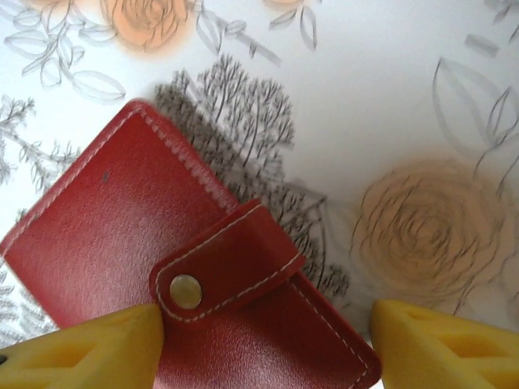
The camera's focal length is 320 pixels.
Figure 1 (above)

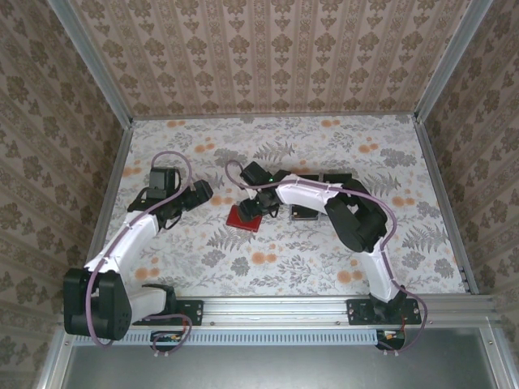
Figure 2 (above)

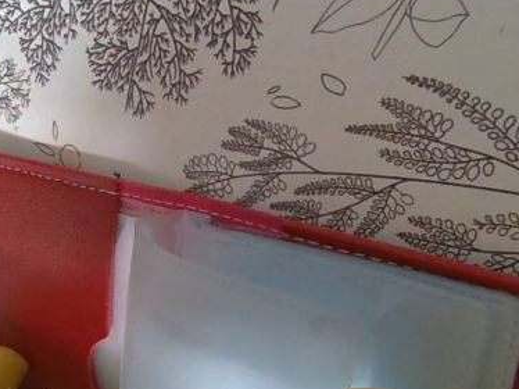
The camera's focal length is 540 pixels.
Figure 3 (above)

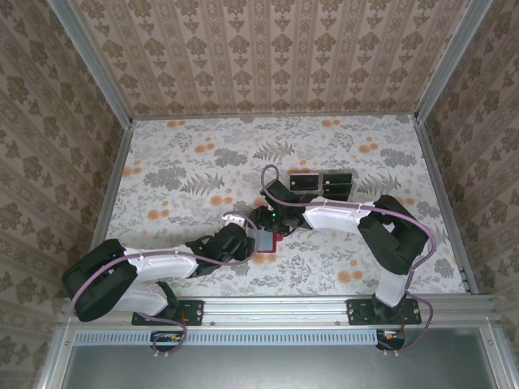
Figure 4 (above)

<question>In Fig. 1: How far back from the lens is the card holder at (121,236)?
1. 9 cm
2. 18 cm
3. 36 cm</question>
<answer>1.</answer>
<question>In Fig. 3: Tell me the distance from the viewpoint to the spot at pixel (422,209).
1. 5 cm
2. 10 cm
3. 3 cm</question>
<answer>2.</answer>
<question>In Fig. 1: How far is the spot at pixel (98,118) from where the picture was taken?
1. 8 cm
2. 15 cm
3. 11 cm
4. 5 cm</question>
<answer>3.</answer>
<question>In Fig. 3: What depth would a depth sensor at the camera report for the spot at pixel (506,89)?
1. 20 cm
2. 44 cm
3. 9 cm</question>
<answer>3.</answer>
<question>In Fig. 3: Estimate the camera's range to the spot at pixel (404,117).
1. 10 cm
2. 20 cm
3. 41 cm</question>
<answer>1.</answer>
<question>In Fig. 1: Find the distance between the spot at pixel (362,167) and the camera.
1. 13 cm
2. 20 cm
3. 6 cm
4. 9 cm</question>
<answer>4.</answer>
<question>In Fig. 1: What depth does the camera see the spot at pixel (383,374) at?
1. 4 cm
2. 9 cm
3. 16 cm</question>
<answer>2.</answer>
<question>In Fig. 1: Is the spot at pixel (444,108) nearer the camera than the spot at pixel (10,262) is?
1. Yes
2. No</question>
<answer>1.</answer>
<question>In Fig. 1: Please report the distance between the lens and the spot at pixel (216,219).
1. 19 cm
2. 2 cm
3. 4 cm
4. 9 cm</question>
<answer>4.</answer>
